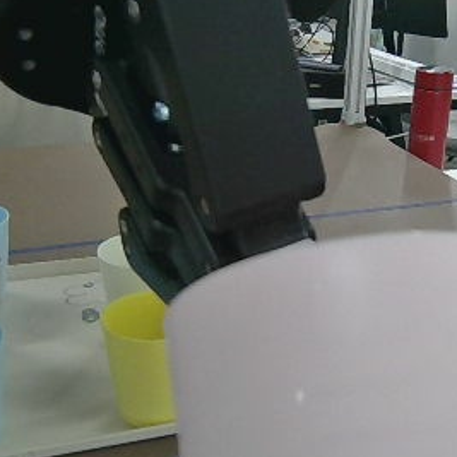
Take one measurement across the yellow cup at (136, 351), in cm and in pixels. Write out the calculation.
True span: about 9.6 cm
Edges: (131, 294), (144, 426)
Span in pixels = sqrt((144 - 131)^2 + (426 - 294)^2) = 133 px
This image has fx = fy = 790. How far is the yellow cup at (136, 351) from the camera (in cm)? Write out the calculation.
Distance from the camera = focal length * true span / span in pixels = 790 * 9.6 / 133 = 57.0 cm
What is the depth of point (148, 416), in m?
0.573
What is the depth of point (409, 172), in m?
1.191
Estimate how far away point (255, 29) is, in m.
0.181
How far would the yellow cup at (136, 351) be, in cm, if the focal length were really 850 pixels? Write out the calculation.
Distance from the camera = focal length * true span / span in pixels = 850 * 9.6 / 133 = 61.4 cm
